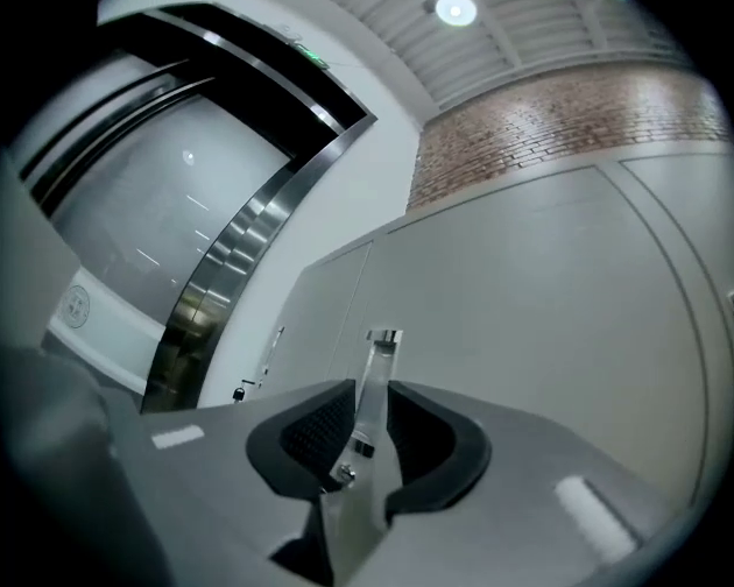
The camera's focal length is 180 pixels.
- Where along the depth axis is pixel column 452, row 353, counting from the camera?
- 4 in.
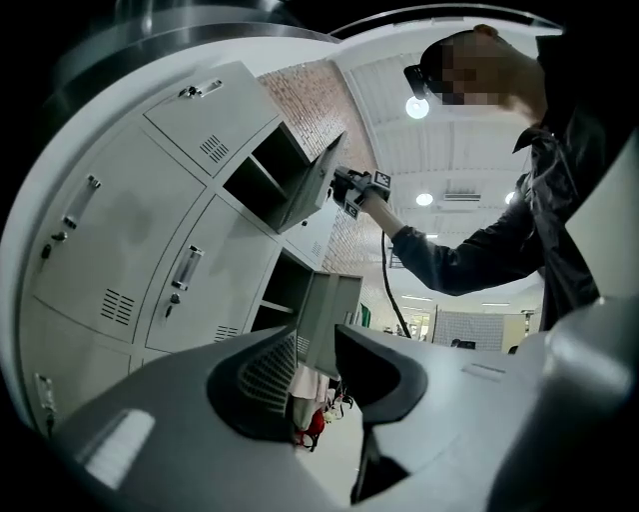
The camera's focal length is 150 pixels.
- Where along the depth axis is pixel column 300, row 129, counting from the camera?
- 49 in.
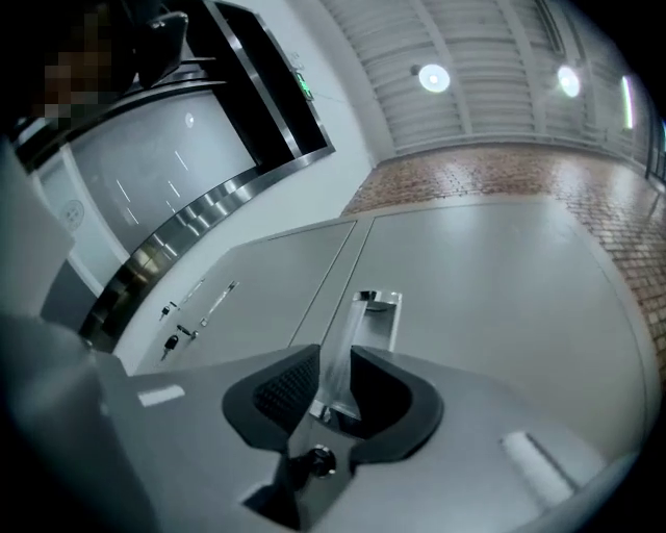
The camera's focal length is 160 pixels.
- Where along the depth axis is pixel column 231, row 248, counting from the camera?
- 24 in.
